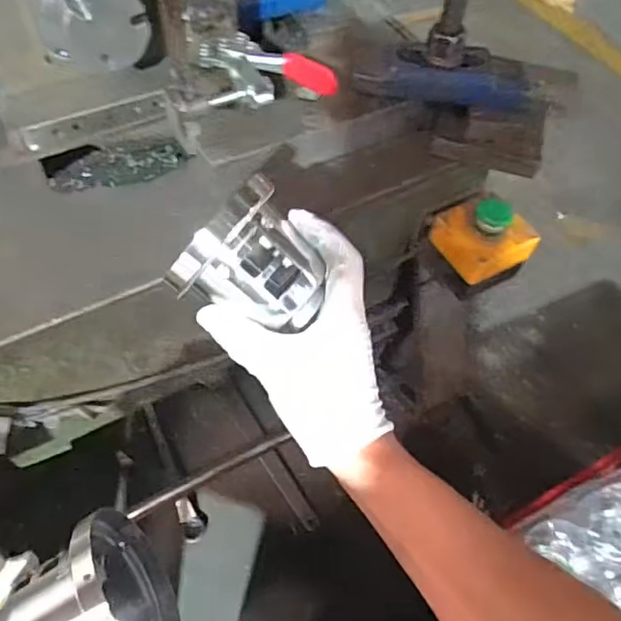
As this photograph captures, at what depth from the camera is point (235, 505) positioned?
111.1 centimetres

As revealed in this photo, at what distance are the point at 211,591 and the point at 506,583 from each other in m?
0.87

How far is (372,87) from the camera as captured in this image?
0.53 m

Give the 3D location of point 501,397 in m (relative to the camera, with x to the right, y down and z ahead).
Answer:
(0.446, 0.205, 1.351)

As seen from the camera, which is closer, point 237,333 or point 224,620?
point 237,333

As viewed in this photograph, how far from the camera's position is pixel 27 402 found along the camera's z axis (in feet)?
1.55

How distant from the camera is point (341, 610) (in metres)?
0.48

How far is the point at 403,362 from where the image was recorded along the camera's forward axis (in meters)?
1.14

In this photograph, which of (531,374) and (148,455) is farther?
(531,374)

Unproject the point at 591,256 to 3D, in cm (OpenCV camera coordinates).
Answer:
(79.5, -15.2, 166.1)

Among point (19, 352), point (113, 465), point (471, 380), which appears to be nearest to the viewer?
point (19, 352)

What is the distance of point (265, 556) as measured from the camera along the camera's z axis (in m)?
1.17

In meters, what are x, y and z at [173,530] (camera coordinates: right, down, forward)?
(-0.262, 0.420, 1.065)

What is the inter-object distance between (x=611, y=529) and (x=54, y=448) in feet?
2.36

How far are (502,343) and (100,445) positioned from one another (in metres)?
0.94

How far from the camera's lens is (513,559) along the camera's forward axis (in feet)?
1.03

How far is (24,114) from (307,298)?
0.35m

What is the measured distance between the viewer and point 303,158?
51.9 centimetres

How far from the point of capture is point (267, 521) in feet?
3.80

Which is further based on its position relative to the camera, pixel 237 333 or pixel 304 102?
pixel 304 102

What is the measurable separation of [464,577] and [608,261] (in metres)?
1.52

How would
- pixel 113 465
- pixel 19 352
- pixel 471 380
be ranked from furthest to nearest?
pixel 471 380, pixel 113 465, pixel 19 352

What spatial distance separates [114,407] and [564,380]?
1.14 metres
